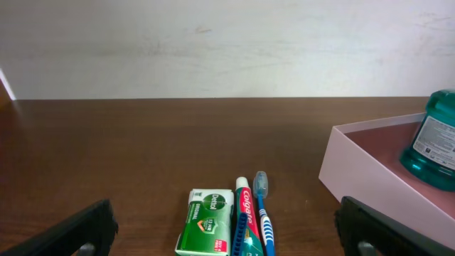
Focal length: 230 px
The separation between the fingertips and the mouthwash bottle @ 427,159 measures 374 mm.
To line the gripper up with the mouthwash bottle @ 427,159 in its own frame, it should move 289 mm to the right and 114 mm down.
